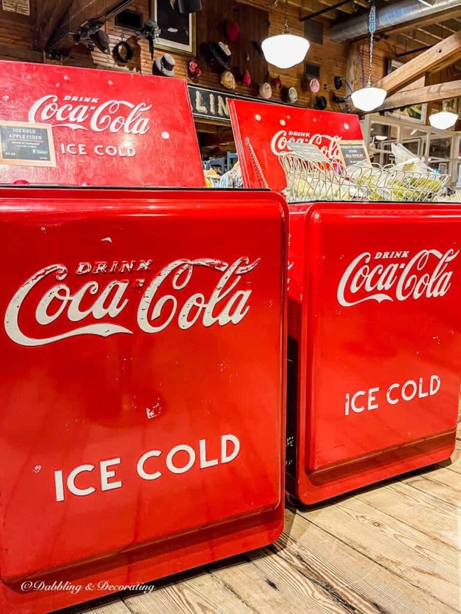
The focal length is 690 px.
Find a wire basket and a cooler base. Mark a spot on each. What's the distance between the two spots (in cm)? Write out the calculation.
Wire basket: pixel (356, 181), depth ~ 222.1 cm
Cooler base: pixel (370, 470), depth ~ 201.0 cm
Offset across the image ~ 87.7 cm
Depth offset = 222.1 - 201.0 = 21.1 cm
Straight-line distance = sqrt(offset across the image**2 + depth offset**2) = sqrt(87.7**2 + 21.1**2) = 90.2 cm
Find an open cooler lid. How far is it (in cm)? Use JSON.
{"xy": [279, 132], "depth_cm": 245.2}
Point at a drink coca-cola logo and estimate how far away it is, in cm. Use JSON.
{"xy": [119, 294], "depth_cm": 152.3}
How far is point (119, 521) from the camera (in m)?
1.59
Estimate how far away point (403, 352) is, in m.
1.99
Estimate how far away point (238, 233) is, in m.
1.62
